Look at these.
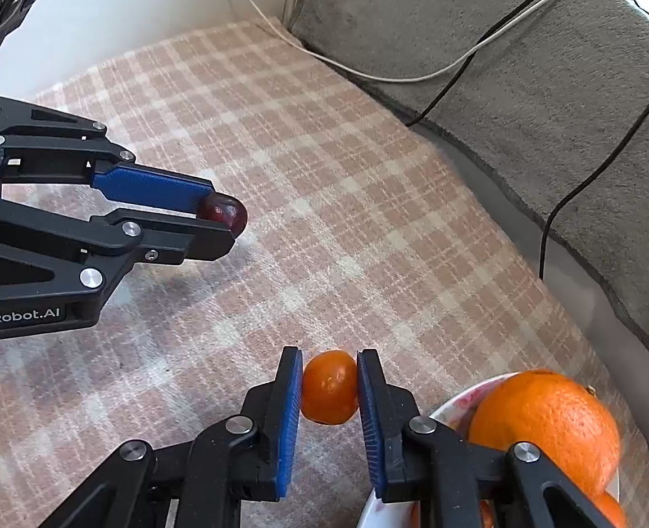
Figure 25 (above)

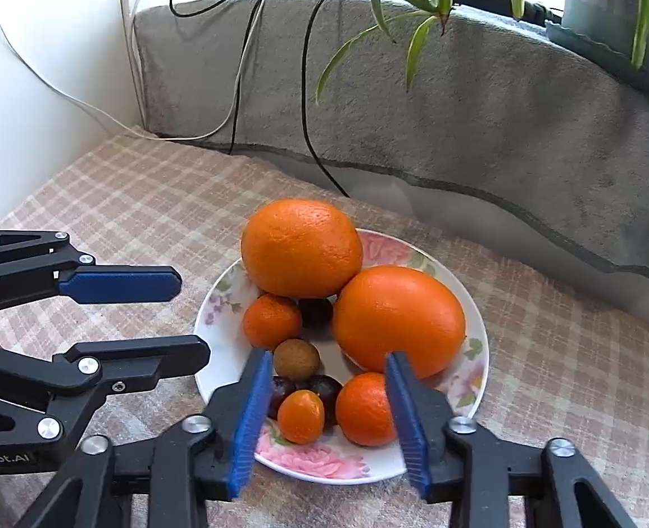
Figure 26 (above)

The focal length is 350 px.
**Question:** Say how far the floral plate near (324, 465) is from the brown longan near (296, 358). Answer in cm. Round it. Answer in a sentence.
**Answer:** It comes to 6 cm.

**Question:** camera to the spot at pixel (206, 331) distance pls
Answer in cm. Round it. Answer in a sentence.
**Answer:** It's 20 cm away.

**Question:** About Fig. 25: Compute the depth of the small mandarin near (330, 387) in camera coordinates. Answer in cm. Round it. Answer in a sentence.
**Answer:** Its depth is about 12 cm.

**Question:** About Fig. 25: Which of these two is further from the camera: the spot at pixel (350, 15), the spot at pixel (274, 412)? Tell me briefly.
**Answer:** the spot at pixel (350, 15)

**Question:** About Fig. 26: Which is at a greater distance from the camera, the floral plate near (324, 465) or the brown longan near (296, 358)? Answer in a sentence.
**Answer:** The more distant is the brown longan.

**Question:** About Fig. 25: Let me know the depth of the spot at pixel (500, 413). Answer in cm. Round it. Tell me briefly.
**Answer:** About 11 cm.

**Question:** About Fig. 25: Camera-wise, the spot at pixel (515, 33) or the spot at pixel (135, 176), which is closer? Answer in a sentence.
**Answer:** I'd say the spot at pixel (135, 176).

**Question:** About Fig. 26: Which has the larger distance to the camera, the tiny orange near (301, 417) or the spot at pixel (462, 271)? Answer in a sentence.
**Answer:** I'd go with the spot at pixel (462, 271).

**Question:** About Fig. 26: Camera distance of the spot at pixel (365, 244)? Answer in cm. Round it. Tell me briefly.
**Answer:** Around 26 cm.

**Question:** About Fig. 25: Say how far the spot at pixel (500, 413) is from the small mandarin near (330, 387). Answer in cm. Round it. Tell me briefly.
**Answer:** Looks like 6 cm.

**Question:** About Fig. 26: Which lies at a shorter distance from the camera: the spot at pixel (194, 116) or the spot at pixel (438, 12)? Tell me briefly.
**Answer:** Going with the spot at pixel (438, 12).

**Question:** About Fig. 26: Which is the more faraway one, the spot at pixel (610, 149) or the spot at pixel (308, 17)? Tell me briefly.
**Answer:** Probably the spot at pixel (308, 17).

